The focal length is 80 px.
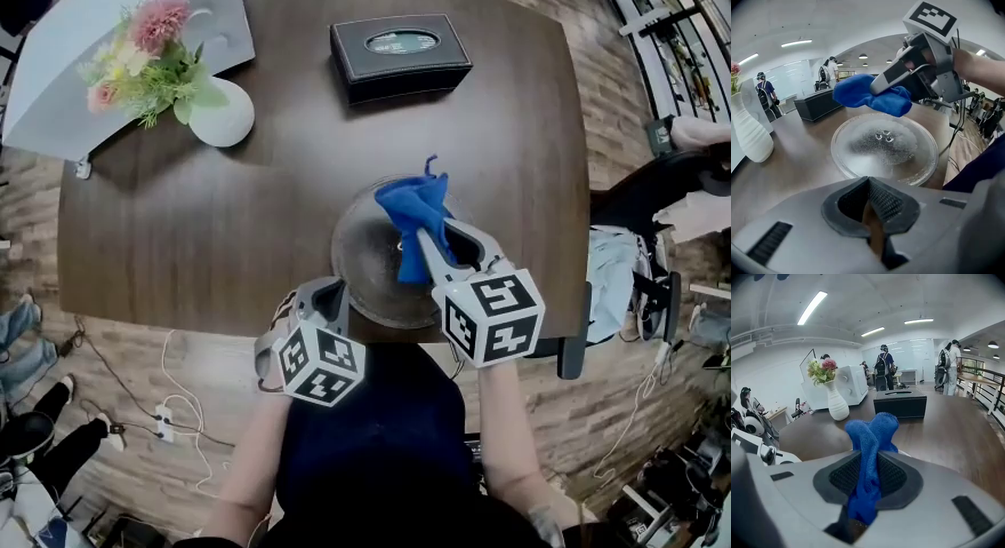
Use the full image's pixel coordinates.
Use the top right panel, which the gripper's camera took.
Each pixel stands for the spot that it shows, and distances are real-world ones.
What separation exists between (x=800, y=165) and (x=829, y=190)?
13.1 cm

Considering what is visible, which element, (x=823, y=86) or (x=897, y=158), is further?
(x=823, y=86)

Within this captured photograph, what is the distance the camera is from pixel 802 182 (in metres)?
0.12

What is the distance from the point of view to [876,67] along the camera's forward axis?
3.79 m

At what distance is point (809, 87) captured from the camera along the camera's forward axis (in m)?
3.43

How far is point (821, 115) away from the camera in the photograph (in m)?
0.30

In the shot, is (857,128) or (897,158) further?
(857,128)

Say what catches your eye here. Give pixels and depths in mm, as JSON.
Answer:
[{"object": "plate", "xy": [884, 155], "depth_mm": 157}, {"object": "cloth", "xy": [871, 96], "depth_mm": 142}]

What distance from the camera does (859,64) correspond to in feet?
12.40

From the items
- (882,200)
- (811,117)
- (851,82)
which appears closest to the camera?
(882,200)

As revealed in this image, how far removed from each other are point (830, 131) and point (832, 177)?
0.15 meters

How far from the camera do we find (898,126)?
0.23 meters

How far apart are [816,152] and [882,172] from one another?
152mm

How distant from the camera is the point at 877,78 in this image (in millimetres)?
119

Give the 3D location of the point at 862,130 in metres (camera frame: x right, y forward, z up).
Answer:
(-0.014, 0.219, 0.017)

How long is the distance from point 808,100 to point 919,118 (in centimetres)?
42.3

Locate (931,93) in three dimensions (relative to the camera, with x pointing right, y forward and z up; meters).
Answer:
(0.128, 0.125, 0.087)

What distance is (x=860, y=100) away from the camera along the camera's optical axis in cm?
14.7
